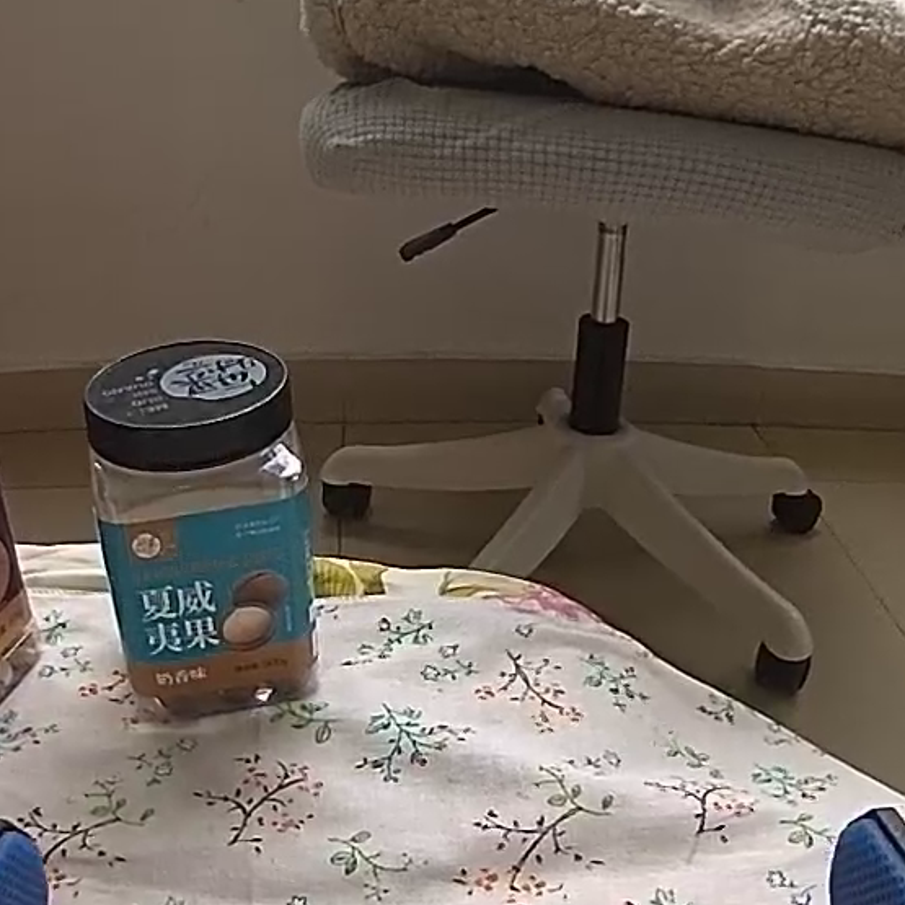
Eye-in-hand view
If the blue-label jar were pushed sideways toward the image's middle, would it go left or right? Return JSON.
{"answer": "right"}
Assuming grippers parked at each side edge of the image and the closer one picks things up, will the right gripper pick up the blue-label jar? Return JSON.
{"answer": "no"}
